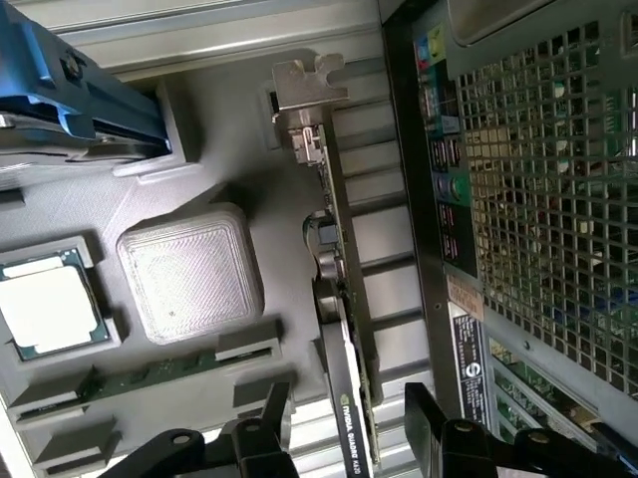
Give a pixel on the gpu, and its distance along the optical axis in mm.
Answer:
(338,289), 147 mm

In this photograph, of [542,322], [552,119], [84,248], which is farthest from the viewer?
[84,248]

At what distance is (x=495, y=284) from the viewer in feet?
0.60

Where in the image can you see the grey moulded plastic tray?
[200,169]

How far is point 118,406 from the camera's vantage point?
236 millimetres

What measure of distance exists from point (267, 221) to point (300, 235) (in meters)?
0.02

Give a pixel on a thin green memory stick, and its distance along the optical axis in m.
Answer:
(151, 373), 0.230 m

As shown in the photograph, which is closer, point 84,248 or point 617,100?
point 617,100

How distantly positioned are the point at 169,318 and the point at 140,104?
0.10 m

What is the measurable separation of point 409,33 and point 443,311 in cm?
15.9

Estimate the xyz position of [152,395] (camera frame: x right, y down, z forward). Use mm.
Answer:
(-101, 93, 237)

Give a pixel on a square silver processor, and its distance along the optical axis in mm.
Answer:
[45,310], 207 mm

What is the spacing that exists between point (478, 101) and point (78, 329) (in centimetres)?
23.0

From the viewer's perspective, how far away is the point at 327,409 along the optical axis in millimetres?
268

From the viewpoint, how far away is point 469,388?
0.842 feet

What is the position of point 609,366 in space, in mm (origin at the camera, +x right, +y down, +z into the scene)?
(94, 40, 125)

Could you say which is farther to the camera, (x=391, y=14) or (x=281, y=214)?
(x=281, y=214)

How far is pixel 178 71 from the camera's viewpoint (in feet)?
0.68

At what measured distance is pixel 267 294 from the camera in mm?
237

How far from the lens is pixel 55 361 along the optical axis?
0.22 meters

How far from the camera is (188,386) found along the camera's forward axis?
0.24 m
